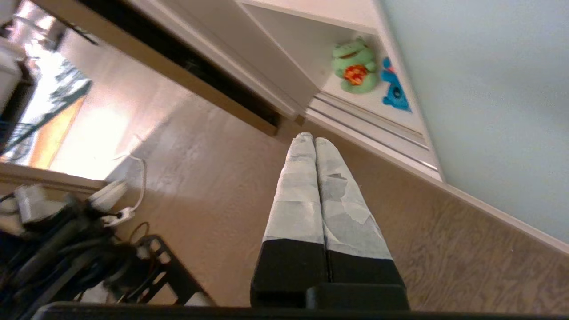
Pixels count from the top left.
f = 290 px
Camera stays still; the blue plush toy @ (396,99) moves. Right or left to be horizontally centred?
left
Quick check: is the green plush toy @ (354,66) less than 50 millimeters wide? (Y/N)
N
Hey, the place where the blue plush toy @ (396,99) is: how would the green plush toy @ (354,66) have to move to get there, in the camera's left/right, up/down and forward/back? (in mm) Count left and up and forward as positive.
(-90, -123, -99)
